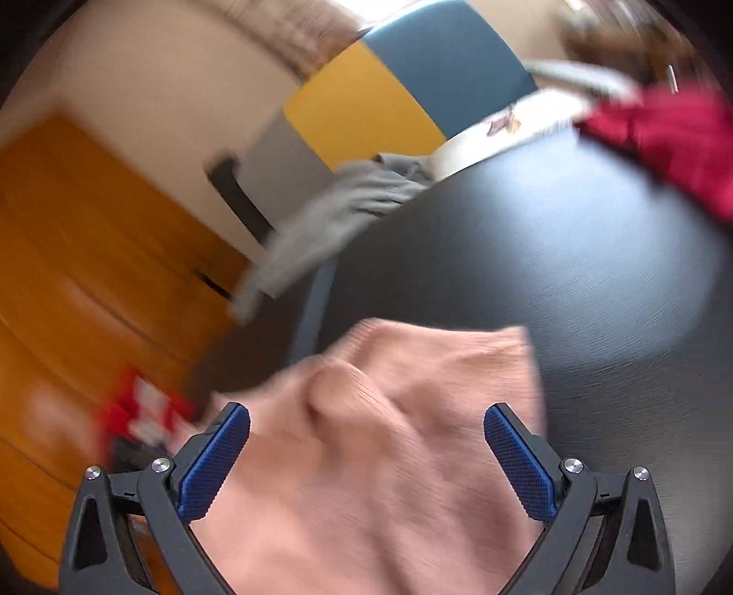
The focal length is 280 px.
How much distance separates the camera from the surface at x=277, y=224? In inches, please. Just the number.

42.4

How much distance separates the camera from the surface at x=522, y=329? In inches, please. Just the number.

6.4

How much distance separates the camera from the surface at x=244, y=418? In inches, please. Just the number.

4.1

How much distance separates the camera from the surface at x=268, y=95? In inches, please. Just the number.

33.1

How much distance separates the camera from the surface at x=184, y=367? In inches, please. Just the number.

40.8

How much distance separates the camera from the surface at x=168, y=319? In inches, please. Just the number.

41.2

